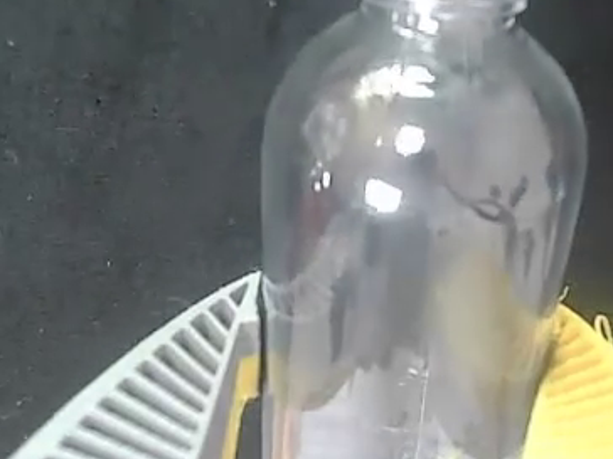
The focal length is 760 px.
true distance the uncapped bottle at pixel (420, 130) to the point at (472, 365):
3 cm
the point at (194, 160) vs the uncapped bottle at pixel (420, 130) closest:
The uncapped bottle at pixel (420, 130)
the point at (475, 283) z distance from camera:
9 cm
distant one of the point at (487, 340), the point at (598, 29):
The point at (598, 29)
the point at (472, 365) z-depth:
10 cm
